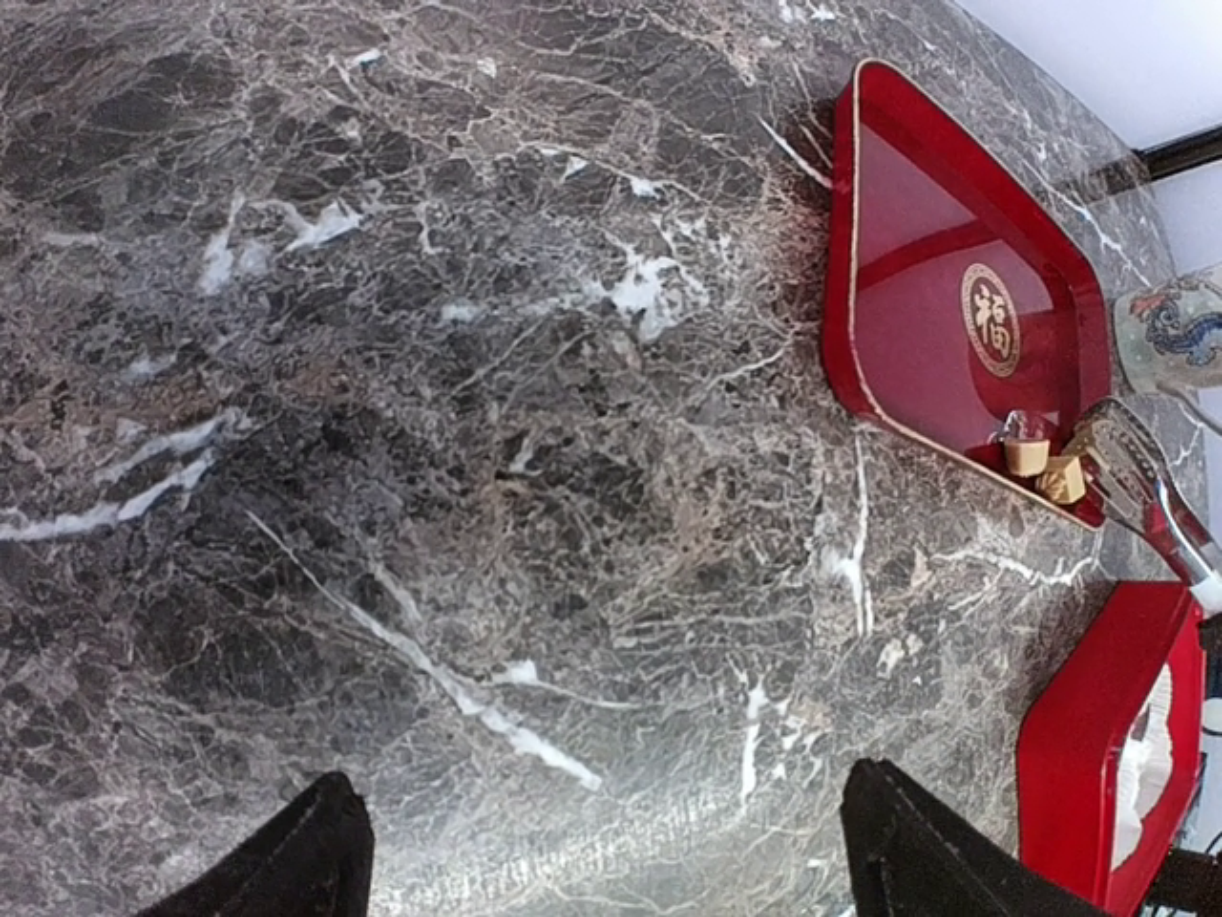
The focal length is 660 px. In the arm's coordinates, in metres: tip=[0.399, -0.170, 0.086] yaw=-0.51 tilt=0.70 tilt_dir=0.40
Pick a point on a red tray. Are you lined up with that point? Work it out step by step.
Red tray: pixel (965, 314)
Going straight down, the gripper lands at: (478, 708)
Gap right in the picture ≈ 0.217 m
Gap up in the picture ≈ 0.136 m
Picture right, in the arm's axes = (cos(yaw), sin(yaw)) = (cos(-0.51), sin(-0.51)) = (0.873, -0.488)
Picture up, in the arm's axes = (-sin(yaw), cos(yaw)) = (0.488, 0.873)
Move = gap right × picture right + gap up × picture up = 0.217 × (0.873, -0.488) + 0.136 × (0.488, 0.873) = (0.256, 0.013) m
Goal = tip + move = (0.399, -0.170) + (0.256, 0.013) = (0.655, -0.157) m
Length of the move = √(0.256² + 0.013²) = 0.256 m
Lined up (within 0.02 m)? 0.256 ≥ 0.02, so no
